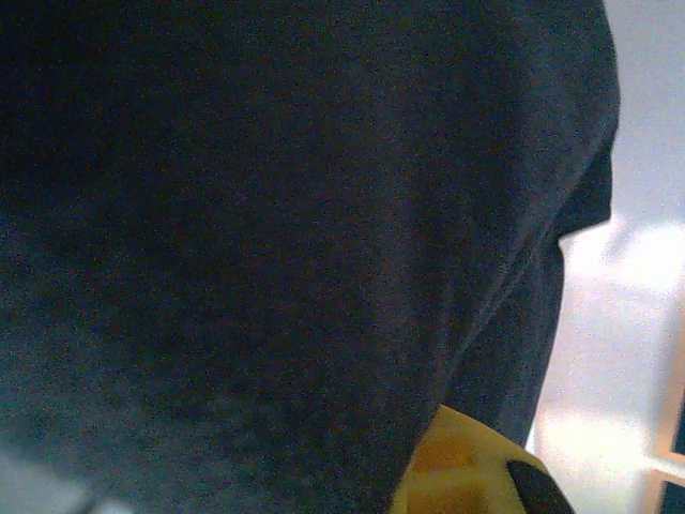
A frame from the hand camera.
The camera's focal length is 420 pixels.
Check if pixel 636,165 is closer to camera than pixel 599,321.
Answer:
Yes
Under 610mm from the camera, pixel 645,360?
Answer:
Yes
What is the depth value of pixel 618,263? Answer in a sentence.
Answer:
From where the picture was taken, pixel 618,263 is about 325mm away.
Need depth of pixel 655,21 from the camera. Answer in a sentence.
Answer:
From the lens, pixel 655,21 is about 244mm away.
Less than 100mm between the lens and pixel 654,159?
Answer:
No
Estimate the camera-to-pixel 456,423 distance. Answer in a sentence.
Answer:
Relative to the camera, pixel 456,423 sits at a depth of 75mm.
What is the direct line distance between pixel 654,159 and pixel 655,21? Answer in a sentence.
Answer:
The actual distance between pixel 654,159 and pixel 655,21 is close to 83mm.
